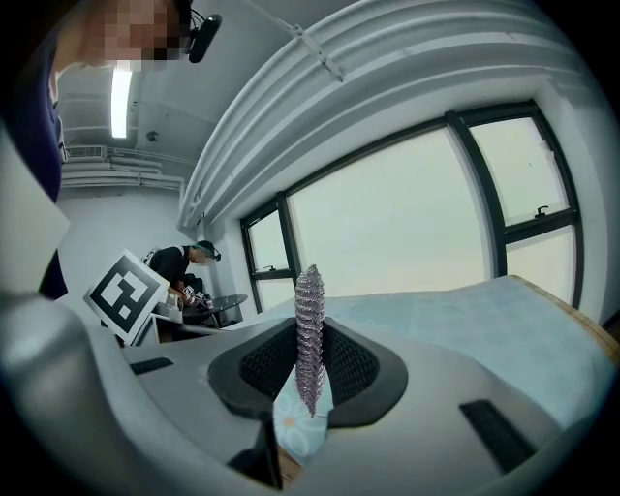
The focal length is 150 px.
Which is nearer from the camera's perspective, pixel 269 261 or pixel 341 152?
pixel 341 152

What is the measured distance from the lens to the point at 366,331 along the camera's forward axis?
0.247 ft

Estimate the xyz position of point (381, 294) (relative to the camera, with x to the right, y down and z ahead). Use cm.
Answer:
(41.5, 28.4, 74.7)

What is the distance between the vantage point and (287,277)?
167.4cm

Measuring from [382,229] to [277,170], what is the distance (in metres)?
1.008

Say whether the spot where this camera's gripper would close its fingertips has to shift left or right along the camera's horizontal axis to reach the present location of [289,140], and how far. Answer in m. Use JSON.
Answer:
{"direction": "left", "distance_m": 0.149}

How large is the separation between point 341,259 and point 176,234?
2.863 m

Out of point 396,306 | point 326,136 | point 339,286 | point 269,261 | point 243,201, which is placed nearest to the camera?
point 396,306

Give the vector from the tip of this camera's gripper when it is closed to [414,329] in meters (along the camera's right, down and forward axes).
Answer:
(0.349, 0.221, 0.261)

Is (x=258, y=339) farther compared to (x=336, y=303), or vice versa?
(x=336, y=303)

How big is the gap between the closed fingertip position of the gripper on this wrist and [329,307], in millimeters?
719

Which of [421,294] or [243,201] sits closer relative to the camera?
[421,294]

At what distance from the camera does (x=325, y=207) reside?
133.9 cm

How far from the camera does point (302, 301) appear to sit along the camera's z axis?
0.285 feet

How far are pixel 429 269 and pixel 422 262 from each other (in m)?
0.074

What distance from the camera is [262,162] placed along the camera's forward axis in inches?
50.99

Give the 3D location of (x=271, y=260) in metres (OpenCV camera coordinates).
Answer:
(-0.473, 0.203, 1.882)

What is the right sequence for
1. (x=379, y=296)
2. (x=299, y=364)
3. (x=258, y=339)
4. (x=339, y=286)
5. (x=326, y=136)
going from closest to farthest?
(x=258, y=339) → (x=299, y=364) → (x=379, y=296) → (x=326, y=136) → (x=339, y=286)

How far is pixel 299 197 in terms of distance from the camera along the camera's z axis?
1.516 metres

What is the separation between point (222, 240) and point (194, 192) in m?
0.851

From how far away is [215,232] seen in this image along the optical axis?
225.3cm

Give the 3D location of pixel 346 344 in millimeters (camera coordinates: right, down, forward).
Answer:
(22, 56, 72)

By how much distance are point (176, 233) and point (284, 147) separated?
2516mm

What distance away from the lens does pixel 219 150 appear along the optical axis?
0.967m

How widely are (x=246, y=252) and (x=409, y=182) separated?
2.161m

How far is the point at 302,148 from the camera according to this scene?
101.4cm

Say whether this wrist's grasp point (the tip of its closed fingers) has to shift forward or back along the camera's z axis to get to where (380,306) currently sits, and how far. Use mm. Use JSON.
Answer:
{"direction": "forward", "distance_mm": 506}
